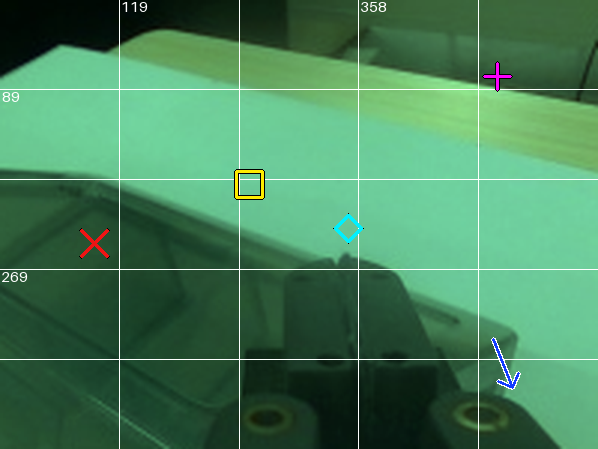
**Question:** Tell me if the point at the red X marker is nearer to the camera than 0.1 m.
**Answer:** no

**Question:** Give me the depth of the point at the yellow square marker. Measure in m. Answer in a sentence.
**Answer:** The point at the yellow square marker sits 0.353 m from the camera.

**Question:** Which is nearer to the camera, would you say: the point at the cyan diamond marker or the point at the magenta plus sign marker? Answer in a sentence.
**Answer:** The point at the cyan diamond marker and the point at the magenta plus sign marker differ in depth, and the closer of them is the point at the cyan diamond marker.

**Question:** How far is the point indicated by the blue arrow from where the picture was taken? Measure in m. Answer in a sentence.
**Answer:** The point indicated by the blue arrow sits 0.227 m from the camera.

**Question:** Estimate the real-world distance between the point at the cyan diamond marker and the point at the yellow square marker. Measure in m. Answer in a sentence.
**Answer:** The direct distance between the point at the cyan diamond marker and the point at the yellow square marker works out to 0.070 m.

